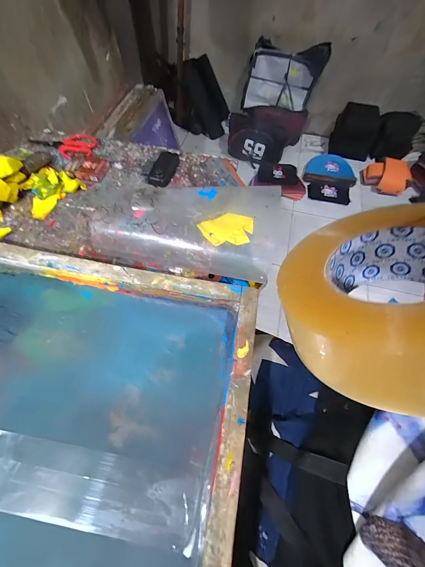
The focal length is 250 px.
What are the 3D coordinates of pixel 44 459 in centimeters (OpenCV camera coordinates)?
(-22.4, 23.4, 33.2)

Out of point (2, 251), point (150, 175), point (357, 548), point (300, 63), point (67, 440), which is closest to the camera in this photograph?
point (357, 548)

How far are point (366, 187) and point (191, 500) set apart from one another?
159.4cm

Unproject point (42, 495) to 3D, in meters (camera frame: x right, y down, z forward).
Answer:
(-0.213, 0.265, 0.313)

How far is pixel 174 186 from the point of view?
23.22 inches

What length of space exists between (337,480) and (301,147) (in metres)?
1.71

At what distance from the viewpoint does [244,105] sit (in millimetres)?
1456

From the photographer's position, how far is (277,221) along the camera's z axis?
1.32m

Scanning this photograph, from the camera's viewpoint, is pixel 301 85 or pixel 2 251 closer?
pixel 2 251

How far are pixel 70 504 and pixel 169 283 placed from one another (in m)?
0.32

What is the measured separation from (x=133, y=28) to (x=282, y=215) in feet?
4.25

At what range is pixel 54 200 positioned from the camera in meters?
0.55

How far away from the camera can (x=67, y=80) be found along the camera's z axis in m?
0.73

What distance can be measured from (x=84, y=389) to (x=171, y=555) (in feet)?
0.75

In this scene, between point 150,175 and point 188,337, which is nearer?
point 188,337

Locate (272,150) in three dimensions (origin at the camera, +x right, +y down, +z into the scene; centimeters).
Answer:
(34.4, -75.5, 142.0)

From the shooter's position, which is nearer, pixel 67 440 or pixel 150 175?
pixel 67 440

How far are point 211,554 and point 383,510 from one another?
7.21 inches

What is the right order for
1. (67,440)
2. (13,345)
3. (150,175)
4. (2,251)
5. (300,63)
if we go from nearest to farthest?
(67,440) < (13,345) < (2,251) < (150,175) < (300,63)

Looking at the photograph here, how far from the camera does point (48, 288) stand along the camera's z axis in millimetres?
454

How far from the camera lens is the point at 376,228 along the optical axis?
0.625ft

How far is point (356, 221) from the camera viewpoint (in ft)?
0.67

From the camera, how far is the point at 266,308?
1.11 meters
